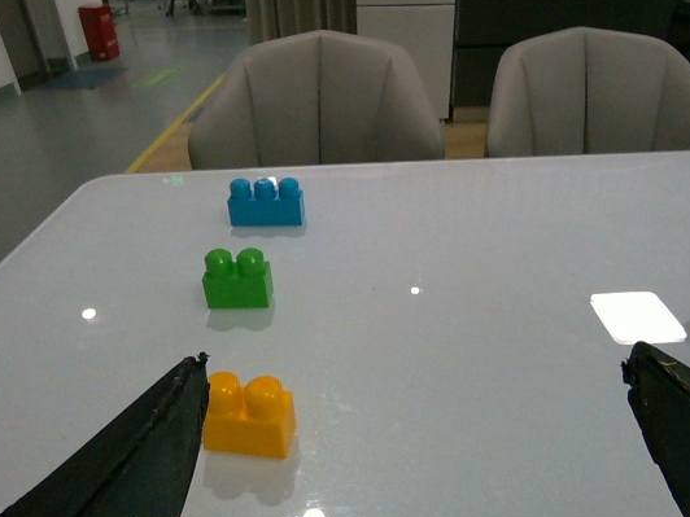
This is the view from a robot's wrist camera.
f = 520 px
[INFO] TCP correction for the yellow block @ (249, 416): 8.4 cm left and 22.1 cm down
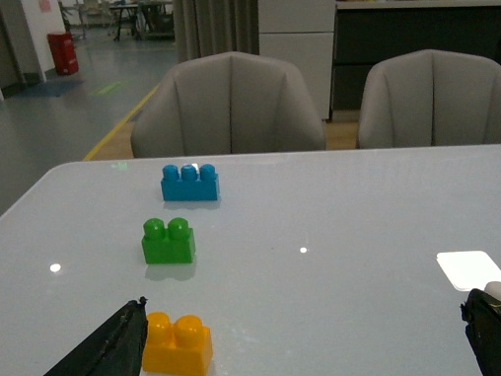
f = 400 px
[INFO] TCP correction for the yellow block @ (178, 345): 8.4 cm left and 22.1 cm down
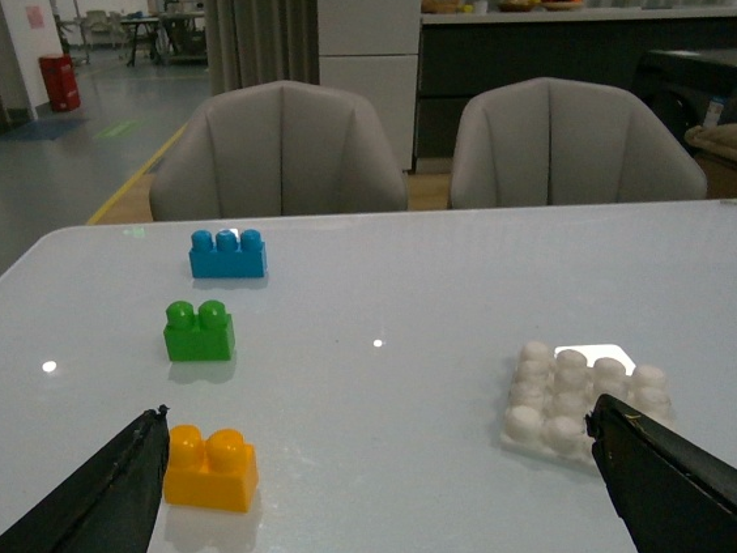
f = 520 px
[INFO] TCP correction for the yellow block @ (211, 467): 8.4 cm left and 22.0 cm down
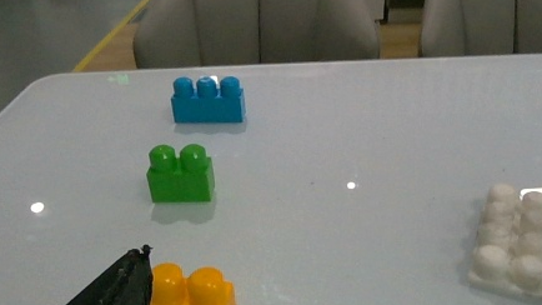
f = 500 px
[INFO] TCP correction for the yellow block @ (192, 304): 8.3 cm left and 22.0 cm down
